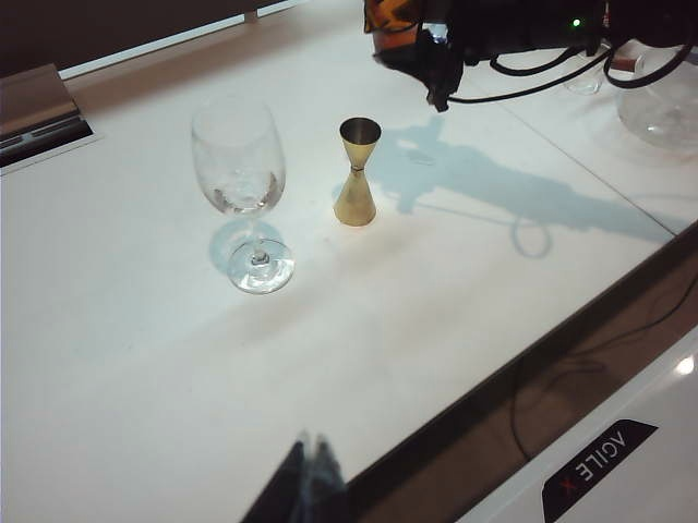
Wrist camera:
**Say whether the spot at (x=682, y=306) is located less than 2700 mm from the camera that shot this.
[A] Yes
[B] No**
A

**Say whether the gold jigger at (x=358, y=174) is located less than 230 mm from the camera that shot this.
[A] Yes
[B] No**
B

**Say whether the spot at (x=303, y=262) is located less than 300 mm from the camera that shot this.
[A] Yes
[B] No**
B

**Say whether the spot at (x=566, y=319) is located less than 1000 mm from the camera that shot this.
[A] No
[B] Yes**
B

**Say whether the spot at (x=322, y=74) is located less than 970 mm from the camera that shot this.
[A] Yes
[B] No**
A

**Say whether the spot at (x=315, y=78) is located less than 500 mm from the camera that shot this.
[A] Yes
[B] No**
B

